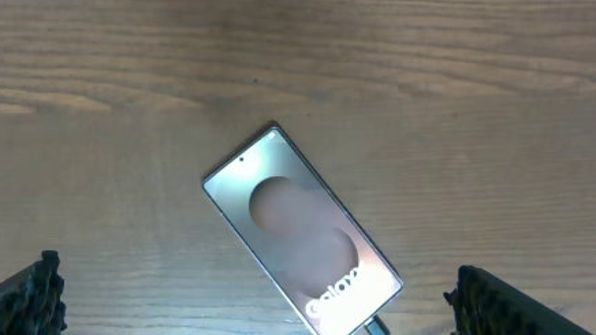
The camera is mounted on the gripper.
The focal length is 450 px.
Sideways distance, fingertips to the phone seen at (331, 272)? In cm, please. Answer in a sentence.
In the left-right direction, the phone seen at (331, 272) is displaced from the claw by 4.9 cm to the right.
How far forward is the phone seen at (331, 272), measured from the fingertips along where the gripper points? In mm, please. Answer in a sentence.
The approach depth from the fingertips to the phone seen at (331, 272) is about 192 mm.
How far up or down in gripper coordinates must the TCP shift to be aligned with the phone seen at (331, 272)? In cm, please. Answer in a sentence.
The up/down offset of the phone seen at (331, 272) from the tool axis, in the gripper frame, is 17.6 cm down.
